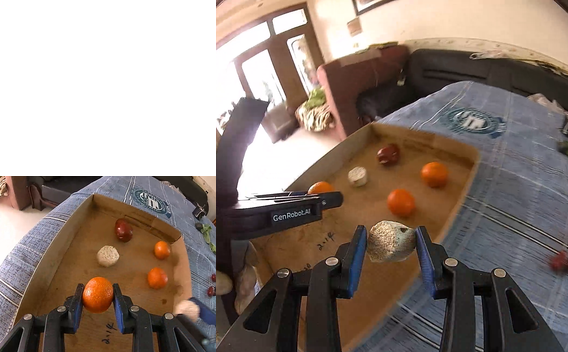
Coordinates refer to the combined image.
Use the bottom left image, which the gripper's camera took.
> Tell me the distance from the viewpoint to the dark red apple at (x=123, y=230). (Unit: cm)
Close to 17.0cm.
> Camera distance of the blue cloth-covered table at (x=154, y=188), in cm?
Approximately 38.2cm.
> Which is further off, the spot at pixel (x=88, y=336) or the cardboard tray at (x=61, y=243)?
It's the cardboard tray at (x=61, y=243).
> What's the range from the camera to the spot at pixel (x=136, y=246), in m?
Depth: 0.193m.
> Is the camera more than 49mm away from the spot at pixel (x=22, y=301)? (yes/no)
yes
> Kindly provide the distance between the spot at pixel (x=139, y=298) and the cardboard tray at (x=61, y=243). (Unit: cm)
It's about 13.0cm.
